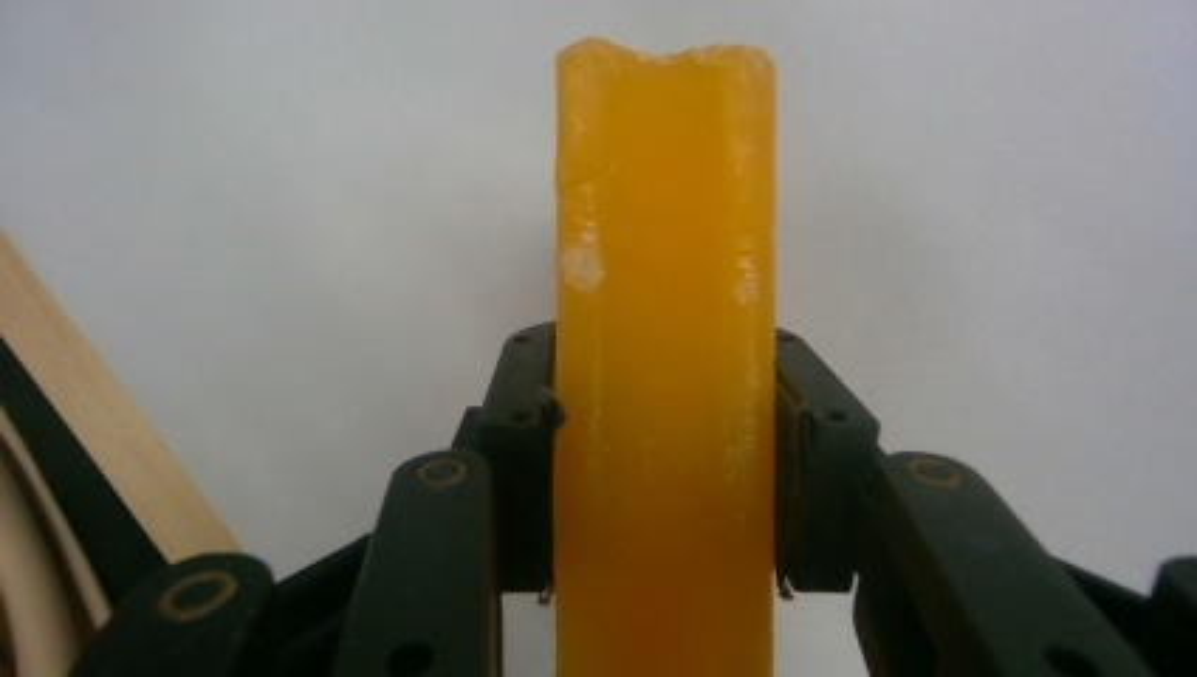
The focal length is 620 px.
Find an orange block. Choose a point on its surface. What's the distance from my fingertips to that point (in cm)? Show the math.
Where the fingertips would meet: pixel (646, 373), depth ≈ 11.2 cm
Orange block: pixel (662, 382), depth ≈ 7.8 cm
Forward = object depth − fingertip depth = 7.8 − 11.2 = -3.4 cm
Right of the fingertips ≈ -0.1 cm
Down from the fingertips ≈ -0.1 cm
Straight-line distance = √(forward² + right² + down²) = √((-3.4)² + (-0.1)² + (-0.1)²) = 3.4 cm
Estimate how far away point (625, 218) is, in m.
0.077
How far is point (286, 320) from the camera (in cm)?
18.6
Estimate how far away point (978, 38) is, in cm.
18.5
